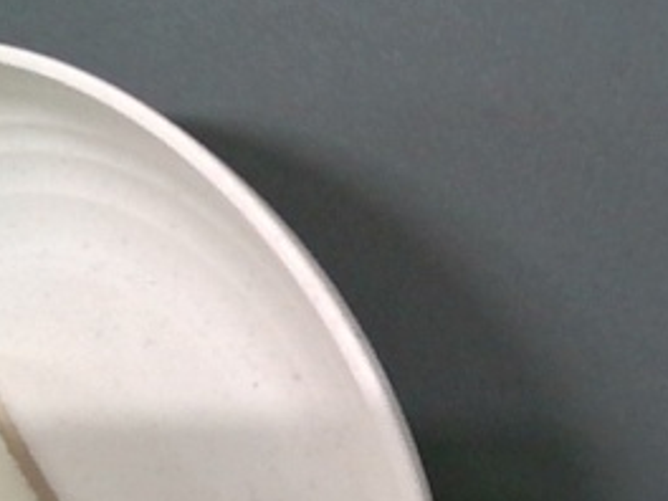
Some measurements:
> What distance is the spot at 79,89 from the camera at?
164 mm.
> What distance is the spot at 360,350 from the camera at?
141 mm.
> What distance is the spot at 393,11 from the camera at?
187 mm.
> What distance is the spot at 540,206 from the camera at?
180 mm.
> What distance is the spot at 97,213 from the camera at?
191 mm.
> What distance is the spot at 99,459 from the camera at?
201 mm.
